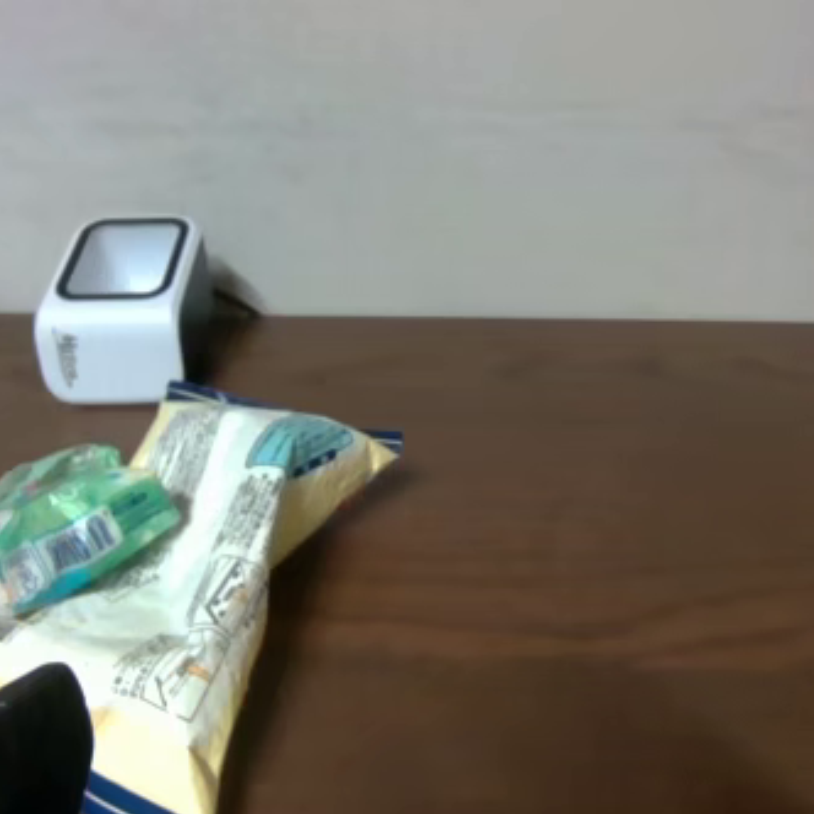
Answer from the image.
Query: Along the approach axis, how far is the packet near column 256, row 467 ahead of the jaws? Tell me briefly.
Result: 8.7 inches more.
Query: To get my fingers lined up with the packet near column 256, row 467, which way and how far do I move sideways? Tell me briefly.
Result: Something like 3.6 inches to the left.
